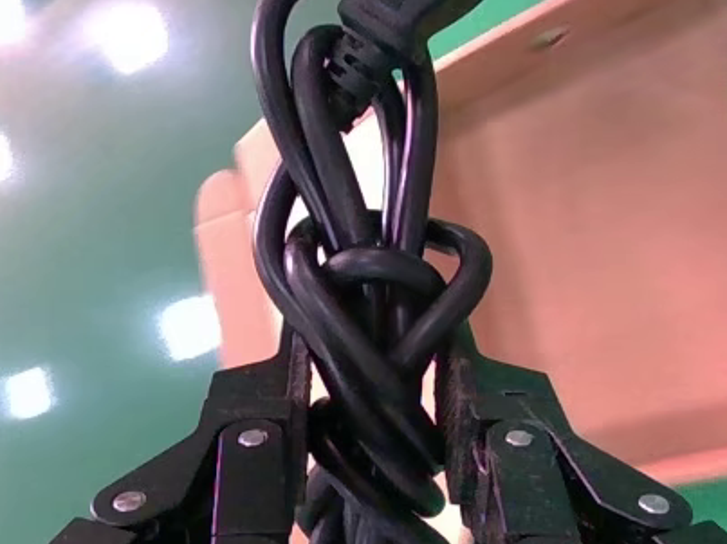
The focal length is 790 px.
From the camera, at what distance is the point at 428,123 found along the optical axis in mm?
155

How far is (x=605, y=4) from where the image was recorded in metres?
0.41

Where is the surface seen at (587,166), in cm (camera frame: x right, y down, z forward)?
(12.2, -5.7, 44.2)

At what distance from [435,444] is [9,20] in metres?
2.15

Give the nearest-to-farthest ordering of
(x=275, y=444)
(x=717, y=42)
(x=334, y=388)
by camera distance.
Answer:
(x=275, y=444), (x=334, y=388), (x=717, y=42)

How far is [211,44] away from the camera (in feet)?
5.21

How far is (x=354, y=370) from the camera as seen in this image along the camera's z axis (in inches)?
5.57

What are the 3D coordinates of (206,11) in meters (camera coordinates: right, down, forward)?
(-0.317, -0.518, 1.597)

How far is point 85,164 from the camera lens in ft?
5.91

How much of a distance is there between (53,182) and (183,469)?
6.254 ft

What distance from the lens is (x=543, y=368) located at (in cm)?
45.2

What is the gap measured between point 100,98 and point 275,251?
5.789 feet

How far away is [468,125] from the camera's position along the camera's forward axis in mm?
486

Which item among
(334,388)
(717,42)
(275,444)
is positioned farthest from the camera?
(717,42)

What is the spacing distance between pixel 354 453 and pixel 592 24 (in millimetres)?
344

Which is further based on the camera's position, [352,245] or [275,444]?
[352,245]

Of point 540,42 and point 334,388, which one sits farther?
point 540,42

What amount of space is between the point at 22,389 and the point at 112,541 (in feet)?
6.61

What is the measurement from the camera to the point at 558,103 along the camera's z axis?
45.4cm

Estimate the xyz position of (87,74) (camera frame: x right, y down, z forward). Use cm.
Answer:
(-63.3, -44.9, 180.3)

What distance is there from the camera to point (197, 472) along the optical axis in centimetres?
11.4

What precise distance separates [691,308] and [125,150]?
1513 mm
